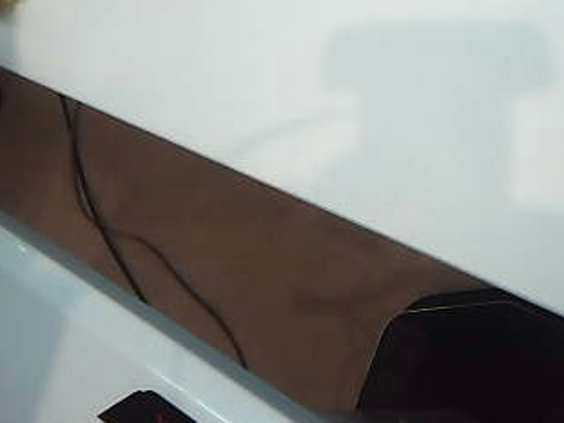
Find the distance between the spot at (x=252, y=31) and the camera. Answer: around 378 millimeters
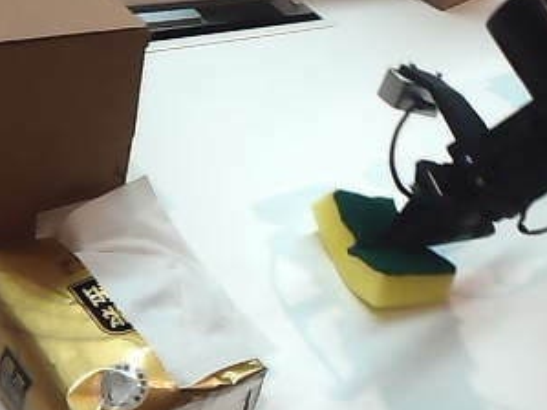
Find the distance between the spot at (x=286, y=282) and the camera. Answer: around 567 millimeters
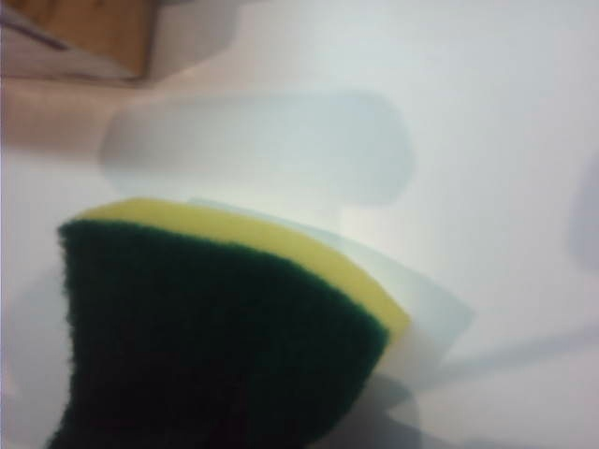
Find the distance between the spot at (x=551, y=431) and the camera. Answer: around 81 millimeters
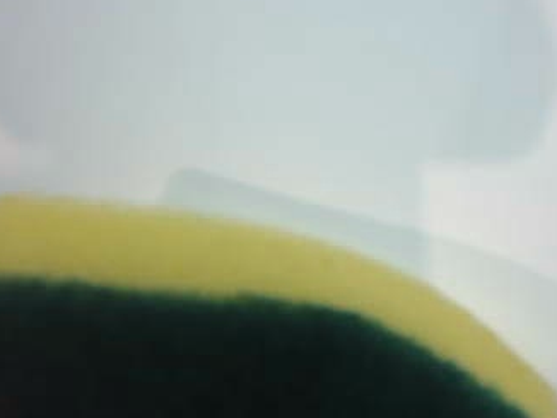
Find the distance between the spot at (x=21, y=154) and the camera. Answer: around 124 millimeters
